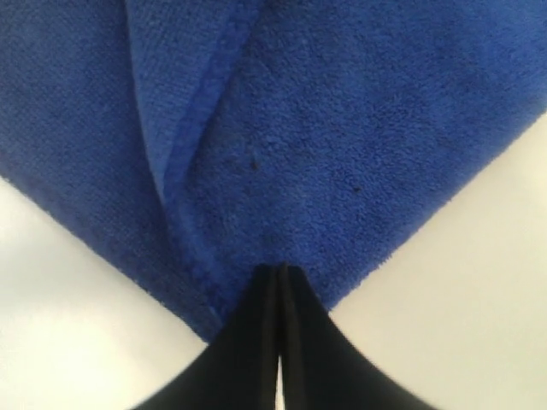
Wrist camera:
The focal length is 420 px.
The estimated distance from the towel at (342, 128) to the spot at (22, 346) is 10.0 cm.
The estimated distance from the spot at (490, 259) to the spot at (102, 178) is 12.1 cm.
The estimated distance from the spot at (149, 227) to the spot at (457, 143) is 9.1 cm.
